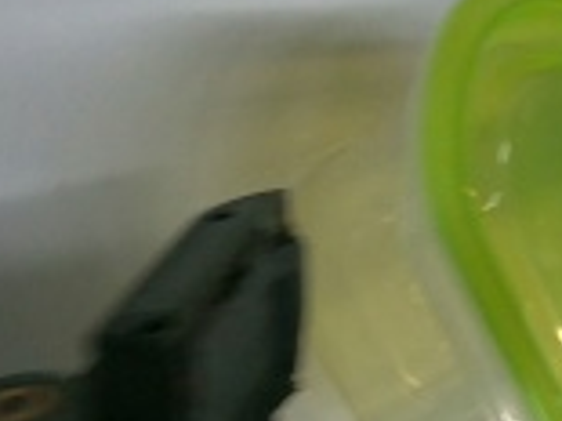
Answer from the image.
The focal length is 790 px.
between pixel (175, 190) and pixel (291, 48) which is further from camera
Pixel (291, 48)

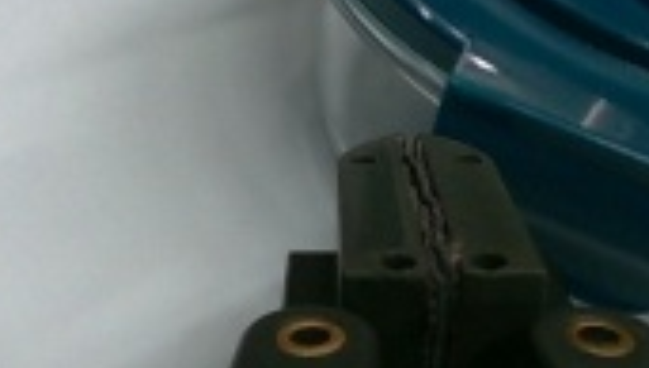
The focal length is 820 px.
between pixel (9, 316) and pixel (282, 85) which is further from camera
Pixel (282, 85)

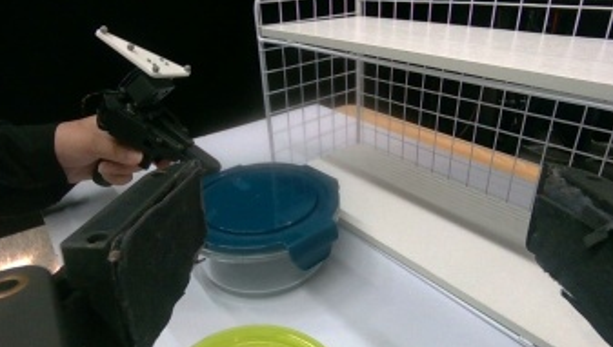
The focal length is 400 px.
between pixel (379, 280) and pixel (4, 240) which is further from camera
Pixel (4, 240)

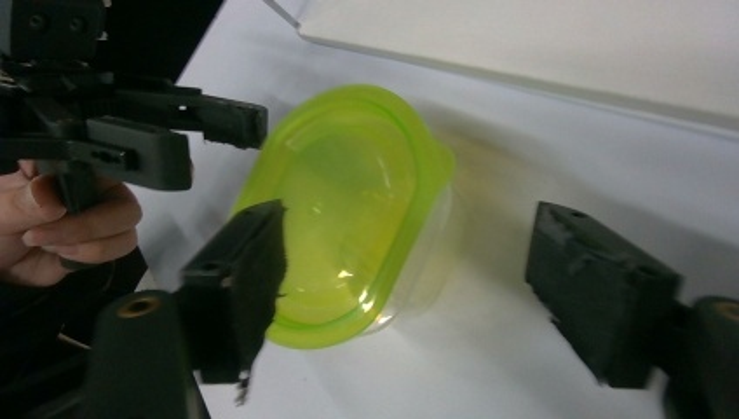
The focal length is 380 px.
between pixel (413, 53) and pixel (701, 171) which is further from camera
Pixel (413, 53)

